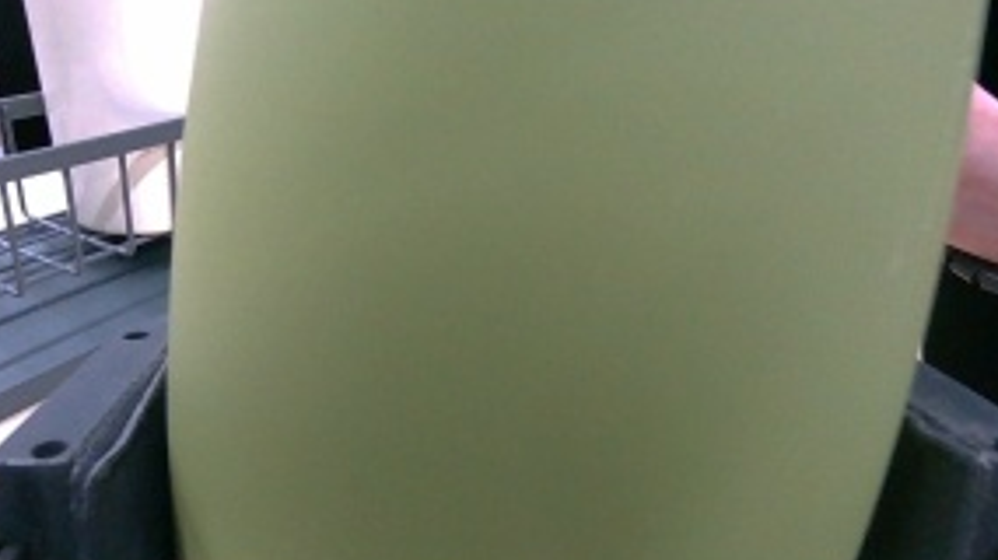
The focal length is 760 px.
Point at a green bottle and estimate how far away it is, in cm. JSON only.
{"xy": [555, 299], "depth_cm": 5.3}
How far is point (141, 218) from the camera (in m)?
0.35
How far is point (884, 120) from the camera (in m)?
0.05
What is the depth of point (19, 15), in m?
1.38
